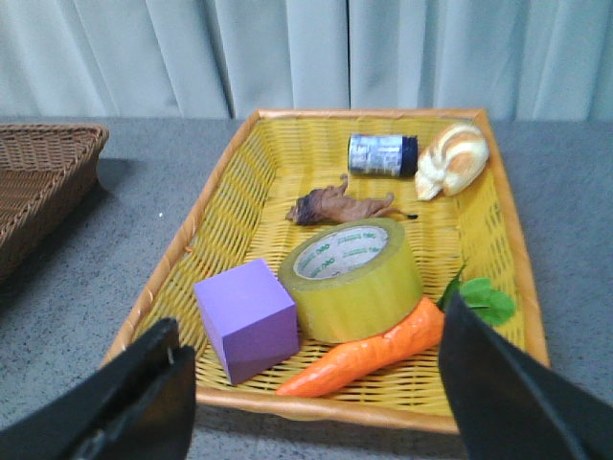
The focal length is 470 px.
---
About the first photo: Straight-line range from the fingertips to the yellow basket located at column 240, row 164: 42.8 cm.
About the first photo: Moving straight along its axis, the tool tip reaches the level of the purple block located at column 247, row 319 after 18.0 cm.
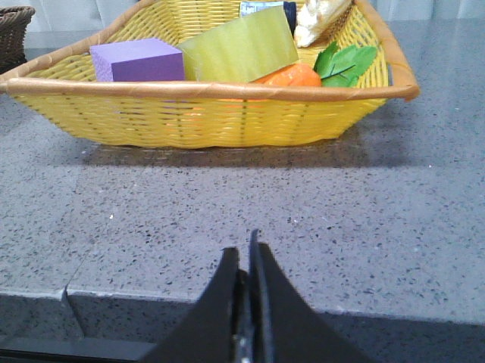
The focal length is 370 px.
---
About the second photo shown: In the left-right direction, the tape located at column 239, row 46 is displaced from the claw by 0.5 cm left.
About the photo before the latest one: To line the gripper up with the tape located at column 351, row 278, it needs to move 3.0 cm right.
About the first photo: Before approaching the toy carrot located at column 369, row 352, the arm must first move 4.3 cm right and 13.8 cm down.
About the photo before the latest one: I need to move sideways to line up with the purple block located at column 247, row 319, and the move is 4.2 cm left.
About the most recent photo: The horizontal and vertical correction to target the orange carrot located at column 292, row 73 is 3.9 cm right and 3.9 cm up.
